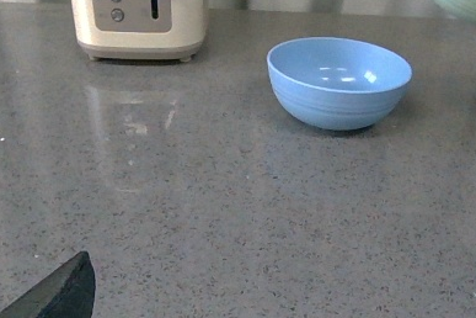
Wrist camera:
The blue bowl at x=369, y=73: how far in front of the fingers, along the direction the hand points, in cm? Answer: Roughly 40.0 cm.
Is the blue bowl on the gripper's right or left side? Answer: Right.
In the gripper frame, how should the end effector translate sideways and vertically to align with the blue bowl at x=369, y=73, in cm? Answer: Right by 11.5 cm, down by 9.7 cm.
